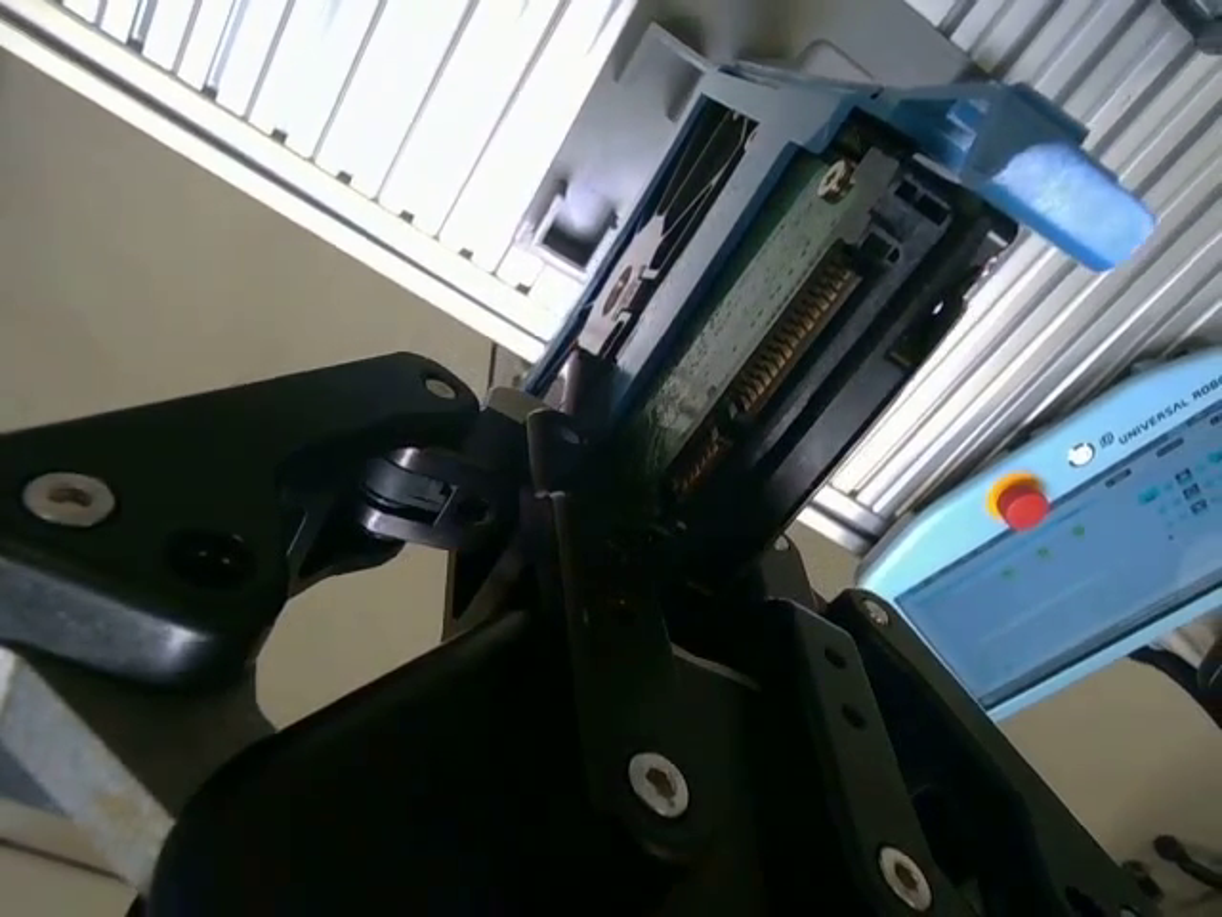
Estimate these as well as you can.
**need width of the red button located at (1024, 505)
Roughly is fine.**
about 3cm

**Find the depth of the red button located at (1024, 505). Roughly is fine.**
about 49cm

